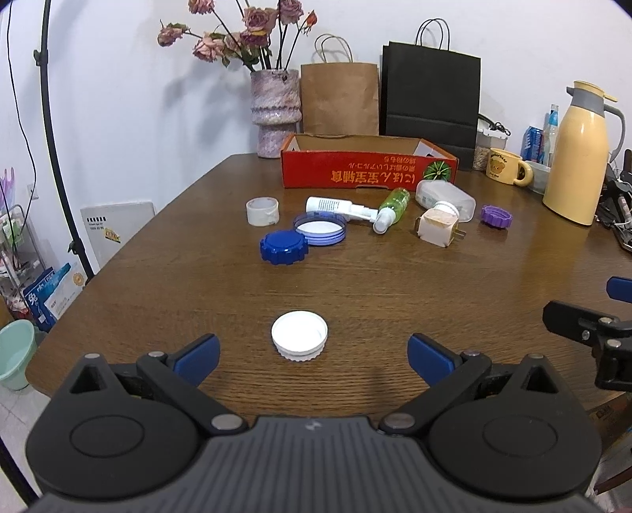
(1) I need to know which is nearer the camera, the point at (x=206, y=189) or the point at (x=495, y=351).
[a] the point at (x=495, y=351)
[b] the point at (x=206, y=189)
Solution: [a]
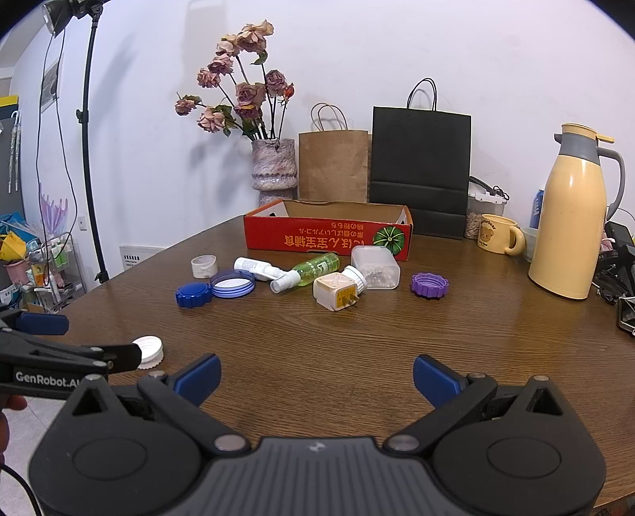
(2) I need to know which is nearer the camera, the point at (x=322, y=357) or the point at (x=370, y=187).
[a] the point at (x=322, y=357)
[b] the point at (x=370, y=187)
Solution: [a]
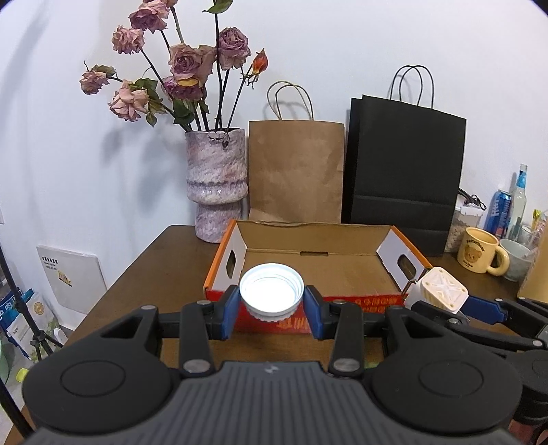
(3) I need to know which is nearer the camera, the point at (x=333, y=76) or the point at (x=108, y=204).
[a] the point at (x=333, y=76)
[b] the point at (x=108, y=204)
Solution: [a]
